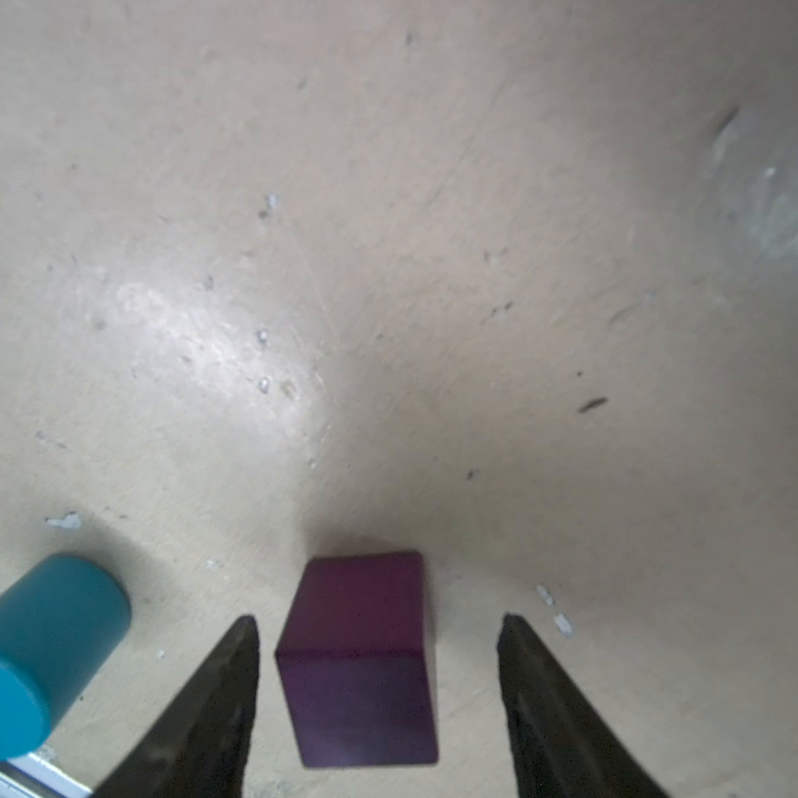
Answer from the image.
### how to center the jaws on the teal cylinder at (x=4, y=677)? left or right, up or down, how much
Measure in metres.
Left by 0.080 metres, then down by 0.004 metres.

### Looking at the image, how far left or right of the fingertips is the purple cube at (x=354, y=646)? Measure in metres.
Left by 0.006 metres.

### Where does the purple cube at (x=354, y=646) lie vertically with respect to the gripper's line of approach, according to the wrist camera? Measure in metres.
Up by 0.008 metres.

